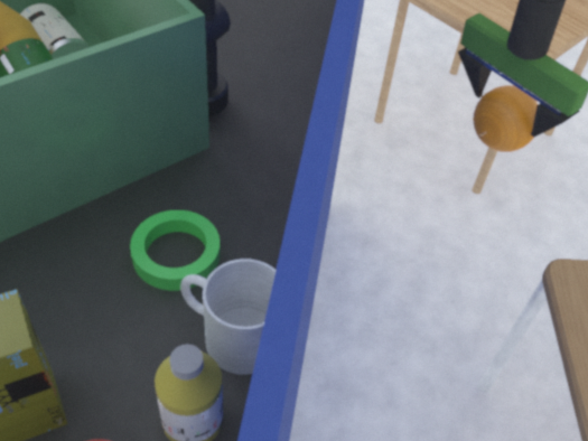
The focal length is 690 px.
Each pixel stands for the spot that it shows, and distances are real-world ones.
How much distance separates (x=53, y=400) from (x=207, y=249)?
0.26 meters

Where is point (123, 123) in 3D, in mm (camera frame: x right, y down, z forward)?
(-212, -121, 871)

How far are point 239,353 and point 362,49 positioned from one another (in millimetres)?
1791

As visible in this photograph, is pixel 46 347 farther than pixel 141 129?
No

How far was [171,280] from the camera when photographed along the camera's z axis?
2.711ft

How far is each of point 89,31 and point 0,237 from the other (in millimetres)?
439

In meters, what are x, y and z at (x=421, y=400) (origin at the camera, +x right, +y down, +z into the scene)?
(0.286, 0.403, 1.530)

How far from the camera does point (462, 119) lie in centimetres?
215.8

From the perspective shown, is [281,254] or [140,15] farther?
[140,15]

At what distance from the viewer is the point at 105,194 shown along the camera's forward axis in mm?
934

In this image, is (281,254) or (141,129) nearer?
(281,254)

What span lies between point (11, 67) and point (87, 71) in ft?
0.62

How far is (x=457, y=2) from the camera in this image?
1.74m

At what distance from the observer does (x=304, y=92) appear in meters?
1.10

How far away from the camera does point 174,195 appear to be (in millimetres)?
941

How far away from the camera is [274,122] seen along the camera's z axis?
1049 mm

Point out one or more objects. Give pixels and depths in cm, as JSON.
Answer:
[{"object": "mug", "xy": [236, 306], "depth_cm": 82.3}, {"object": "box", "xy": [2, 377], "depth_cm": 61.6}, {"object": "bottle", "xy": [189, 396], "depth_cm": 64.4}]

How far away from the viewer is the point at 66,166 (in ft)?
2.82
